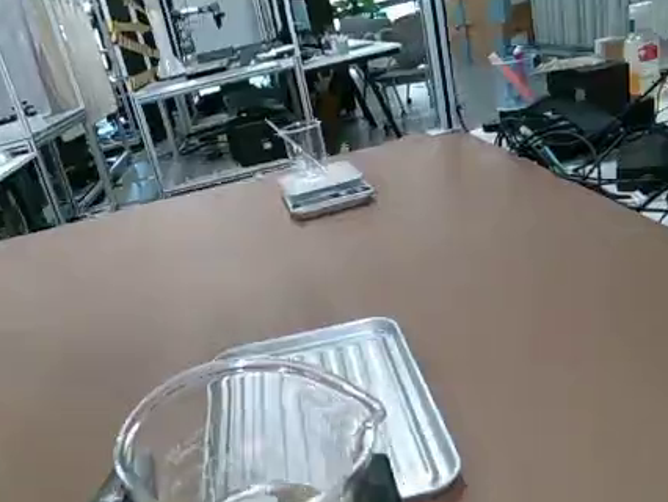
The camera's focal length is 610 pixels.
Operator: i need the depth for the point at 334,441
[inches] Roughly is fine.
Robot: 7 in
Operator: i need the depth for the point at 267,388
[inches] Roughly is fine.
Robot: 7 in
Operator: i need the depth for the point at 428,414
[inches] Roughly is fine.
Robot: 20 in
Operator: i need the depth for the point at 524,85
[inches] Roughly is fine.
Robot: 51 in
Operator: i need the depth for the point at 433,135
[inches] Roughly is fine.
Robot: 56 in
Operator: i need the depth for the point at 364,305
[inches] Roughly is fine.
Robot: 28 in
